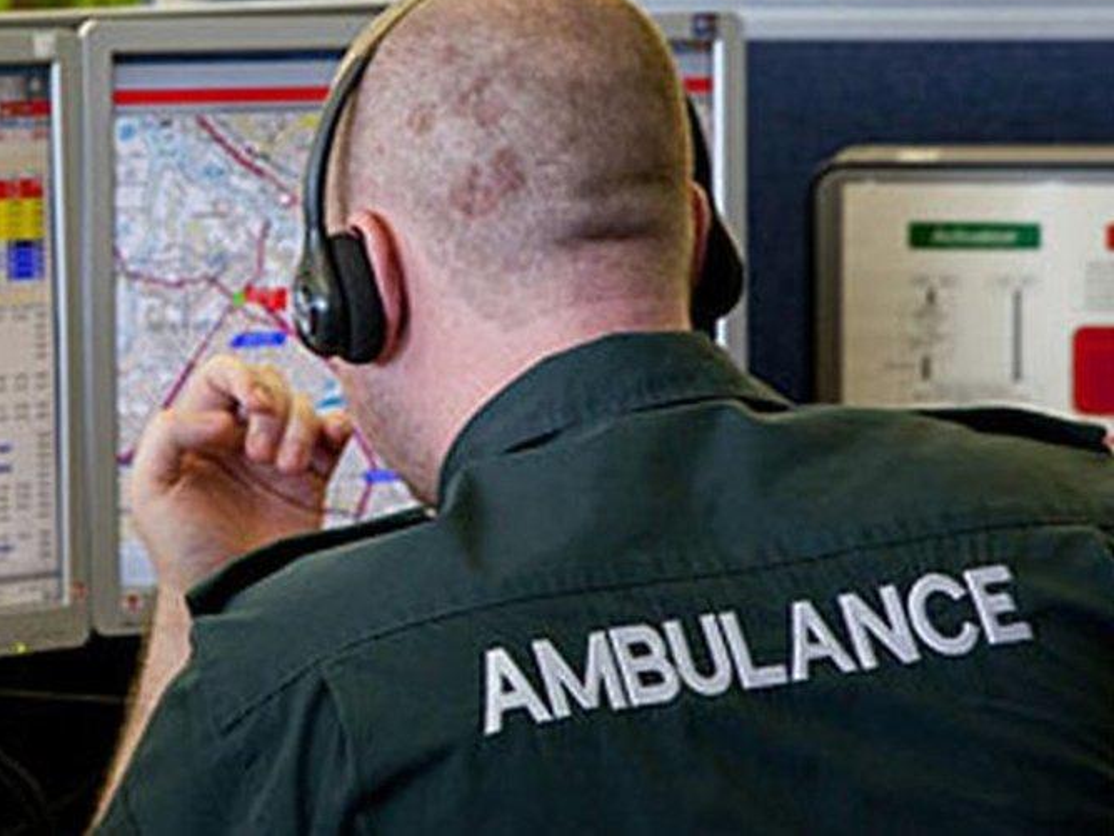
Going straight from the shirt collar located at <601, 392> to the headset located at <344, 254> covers 0.5 feet.
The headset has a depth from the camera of 6.9 feet.
